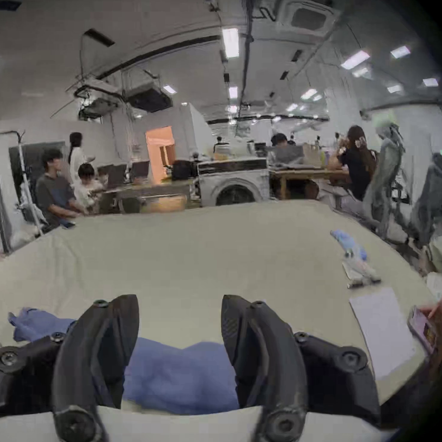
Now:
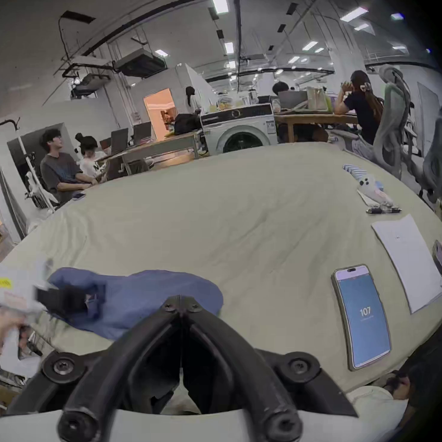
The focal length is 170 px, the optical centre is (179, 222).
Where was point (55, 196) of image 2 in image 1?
[44, 215]
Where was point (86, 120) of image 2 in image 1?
[88, 144]
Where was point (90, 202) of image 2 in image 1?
[80, 236]
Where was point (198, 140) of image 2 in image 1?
[193, 187]
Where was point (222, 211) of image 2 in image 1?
[211, 278]
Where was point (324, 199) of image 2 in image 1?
[309, 271]
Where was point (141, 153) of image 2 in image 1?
[136, 192]
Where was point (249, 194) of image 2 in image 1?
[238, 261]
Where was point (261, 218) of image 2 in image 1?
[248, 290]
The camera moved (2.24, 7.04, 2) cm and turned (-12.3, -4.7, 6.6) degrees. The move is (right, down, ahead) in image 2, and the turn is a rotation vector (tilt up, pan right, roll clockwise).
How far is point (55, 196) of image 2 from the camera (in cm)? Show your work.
Same point in image 1: (44, 215)
Lens distortion: too large to triangulate
Depth by eye ≈ 144.6 cm
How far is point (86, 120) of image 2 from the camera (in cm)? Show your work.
Same point in image 1: (88, 144)
Lens distortion: too large to triangulate
Depth by eye ≈ 446.5 cm
